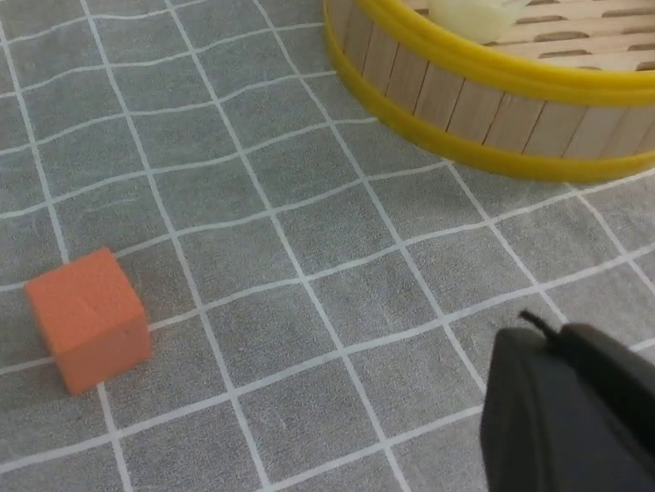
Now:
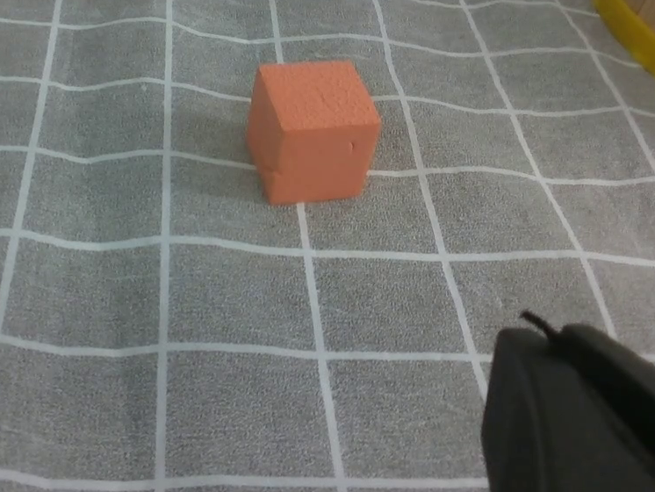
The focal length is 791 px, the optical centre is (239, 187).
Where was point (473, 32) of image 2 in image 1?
[227, 130]
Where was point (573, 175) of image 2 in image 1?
[330, 263]
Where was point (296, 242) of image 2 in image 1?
[102, 428]
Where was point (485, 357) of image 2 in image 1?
[278, 487]
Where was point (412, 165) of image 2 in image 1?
[192, 305]
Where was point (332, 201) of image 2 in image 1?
[128, 371]
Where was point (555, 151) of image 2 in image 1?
[312, 242]
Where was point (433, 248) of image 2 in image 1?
[222, 387]
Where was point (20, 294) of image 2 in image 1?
out of view
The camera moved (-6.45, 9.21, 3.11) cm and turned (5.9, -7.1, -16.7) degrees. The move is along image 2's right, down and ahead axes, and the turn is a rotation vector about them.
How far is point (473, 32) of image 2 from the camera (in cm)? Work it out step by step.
Match in image 1: (227, 130)
Lens distortion: small
Corrected for the turn = (227, 130) rotated by (-5.9, 7.1, 16.7) degrees = (329, 224)
Parallax in y = 224 - 32 = 192 px
Pixels from centre = 224 - 187 = 37 px
Depth = (focal length · move down - pixels from centre · move ahead) / parallax = (791 · 9.21 - 37 · 3.11) / 192 = (7285.11 - 115.07) / 192 = 7170.04 / 192 = 37.3 cm
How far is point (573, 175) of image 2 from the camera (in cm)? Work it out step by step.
Match in image 1: (330, 263)
Lens distortion: small
Corrected for the turn = (330, 263) rotated by (-5.9, 7.1, 16.7) degrees = (393, 386)
Parallax in y = 386 - 175 = 211 px
Pixels from centre = 386 - 187 = 199 px
Depth = (focal length · move down - pixels from centre · move ahead) / parallax = (791 · 9.21 - 199 · 3.11) / 211 = (7285.11 - 618.89) / 211 = 6666.22 / 211 = 31.6 cm
